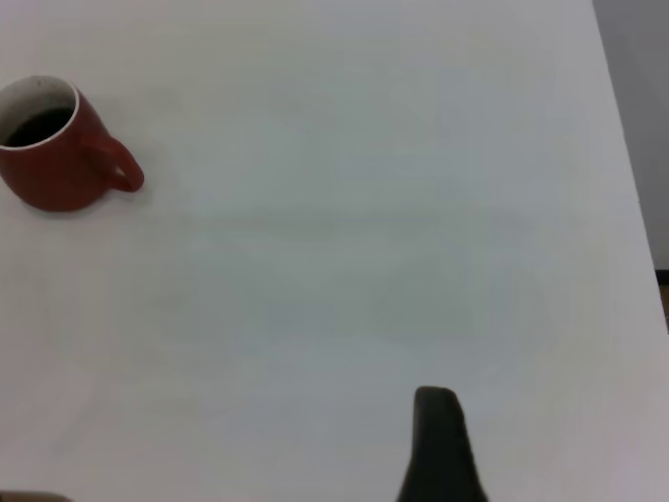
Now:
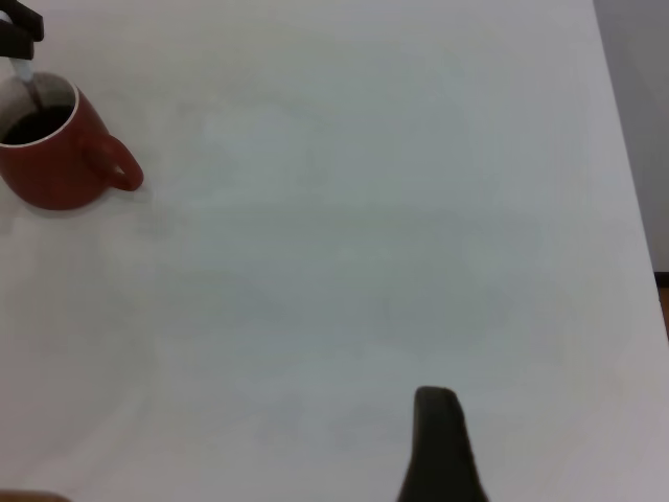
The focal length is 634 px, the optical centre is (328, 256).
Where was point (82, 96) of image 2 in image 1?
[82, 99]
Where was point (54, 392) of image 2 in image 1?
[56, 392]
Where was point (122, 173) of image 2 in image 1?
[123, 174]
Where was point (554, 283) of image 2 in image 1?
[554, 281]
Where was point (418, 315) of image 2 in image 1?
[418, 313]
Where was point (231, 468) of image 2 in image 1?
[232, 466]
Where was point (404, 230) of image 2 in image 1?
[403, 229]
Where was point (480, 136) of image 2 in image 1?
[479, 135]
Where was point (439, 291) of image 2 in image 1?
[439, 289]
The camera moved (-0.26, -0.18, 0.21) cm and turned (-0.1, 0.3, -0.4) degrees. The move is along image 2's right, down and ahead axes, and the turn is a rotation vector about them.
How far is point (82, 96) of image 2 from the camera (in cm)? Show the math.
Match in image 1: (82, 99)
Lens distortion: small
With the camera's turn undone = (82, 99) rotated by (0.1, -0.3, 0.4) degrees = (79, 96)
Disparity in x = 79 − 82 = -3 px, too small to triangulate
Depth ≈ 52.1 cm
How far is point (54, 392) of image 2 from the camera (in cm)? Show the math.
Match in image 1: (56, 392)
Lens distortion: small
With the camera's turn undone = (56, 392) rotated by (0.1, -0.3, 0.4) degrees = (51, 389)
Disparity in x = 51 − 54 = -3 px, too small to triangulate
Depth ≈ 47.9 cm
